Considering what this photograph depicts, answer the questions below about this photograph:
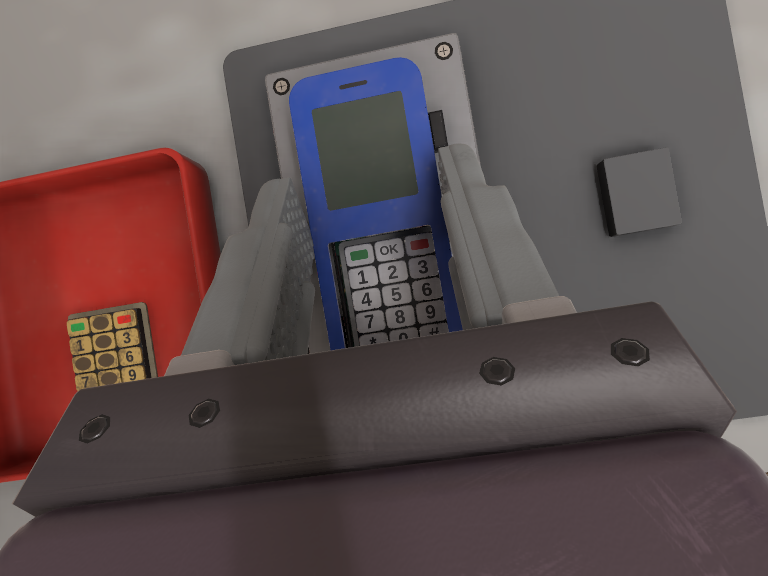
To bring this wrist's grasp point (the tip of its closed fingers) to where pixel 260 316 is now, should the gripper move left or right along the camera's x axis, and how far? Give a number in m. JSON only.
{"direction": "left", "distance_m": 0.023}

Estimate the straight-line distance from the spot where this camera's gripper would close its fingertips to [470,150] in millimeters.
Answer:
36

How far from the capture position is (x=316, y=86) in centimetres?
15.5

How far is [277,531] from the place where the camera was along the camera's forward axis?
5.1cm

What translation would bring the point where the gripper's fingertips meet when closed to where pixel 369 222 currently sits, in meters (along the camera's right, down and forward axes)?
(-0.001, 0.007, 0.003)

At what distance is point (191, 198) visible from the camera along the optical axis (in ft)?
0.61

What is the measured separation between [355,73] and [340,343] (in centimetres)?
9.3

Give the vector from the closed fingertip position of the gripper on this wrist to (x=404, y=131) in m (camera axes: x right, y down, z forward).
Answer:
(0.011, -0.024, 0.002)

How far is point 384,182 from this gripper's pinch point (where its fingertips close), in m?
0.008

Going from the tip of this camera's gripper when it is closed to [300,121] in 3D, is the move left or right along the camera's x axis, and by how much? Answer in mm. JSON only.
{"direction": "left", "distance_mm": 25}

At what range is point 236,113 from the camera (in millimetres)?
207

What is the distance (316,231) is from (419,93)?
0.06 meters

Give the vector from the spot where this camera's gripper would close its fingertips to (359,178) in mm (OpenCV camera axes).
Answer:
(-4, -8, 3)

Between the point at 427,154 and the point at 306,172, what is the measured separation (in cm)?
4.2

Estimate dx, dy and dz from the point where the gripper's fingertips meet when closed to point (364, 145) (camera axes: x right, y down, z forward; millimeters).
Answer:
(-3, -19, 3)

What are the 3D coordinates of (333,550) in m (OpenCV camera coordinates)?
(-0.005, 0.028, 0.048)

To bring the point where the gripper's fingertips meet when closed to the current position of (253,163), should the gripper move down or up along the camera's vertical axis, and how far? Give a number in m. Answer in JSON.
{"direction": "up", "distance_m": 0.028}

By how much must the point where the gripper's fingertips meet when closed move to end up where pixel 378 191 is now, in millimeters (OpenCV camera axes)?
(2, -3, 3)

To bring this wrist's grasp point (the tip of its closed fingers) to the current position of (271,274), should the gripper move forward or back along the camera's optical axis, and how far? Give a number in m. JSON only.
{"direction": "back", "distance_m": 0.044}

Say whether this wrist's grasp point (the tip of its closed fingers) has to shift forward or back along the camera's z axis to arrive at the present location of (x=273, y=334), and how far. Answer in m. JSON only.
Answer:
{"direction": "back", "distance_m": 0.046}
